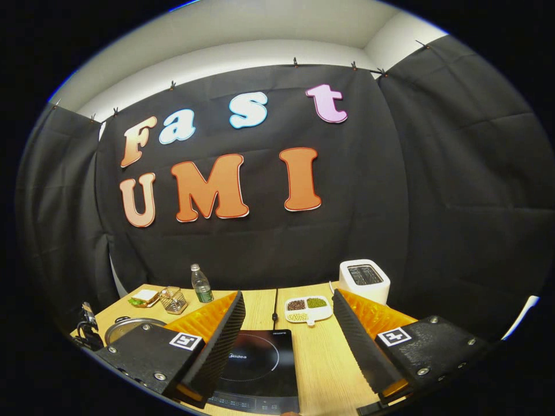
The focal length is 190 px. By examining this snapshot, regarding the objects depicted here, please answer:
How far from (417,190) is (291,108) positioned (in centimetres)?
76.0

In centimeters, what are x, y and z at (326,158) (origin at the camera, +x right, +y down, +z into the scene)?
(21.6, -25.5, 77.7)

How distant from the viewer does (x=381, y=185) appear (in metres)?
0.776

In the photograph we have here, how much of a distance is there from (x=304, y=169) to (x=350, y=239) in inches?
16.52

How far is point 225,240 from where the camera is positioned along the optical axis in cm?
80.9

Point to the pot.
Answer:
(125, 329)

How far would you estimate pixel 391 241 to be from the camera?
787mm

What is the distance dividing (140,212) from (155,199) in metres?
0.144

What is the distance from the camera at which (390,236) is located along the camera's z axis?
2.581 feet

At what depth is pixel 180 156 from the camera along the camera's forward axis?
77.8 cm

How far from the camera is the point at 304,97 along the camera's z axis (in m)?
0.760

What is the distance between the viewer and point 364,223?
0.789 meters

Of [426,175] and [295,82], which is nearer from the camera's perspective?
[426,175]

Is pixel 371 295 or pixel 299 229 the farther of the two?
pixel 299 229

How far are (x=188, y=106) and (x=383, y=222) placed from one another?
1.215 meters

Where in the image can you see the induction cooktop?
(255, 370)

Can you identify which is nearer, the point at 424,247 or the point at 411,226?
the point at 424,247

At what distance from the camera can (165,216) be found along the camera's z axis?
0.790 metres

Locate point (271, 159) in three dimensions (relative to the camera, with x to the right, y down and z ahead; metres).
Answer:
(-0.028, -0.243, 0.783)
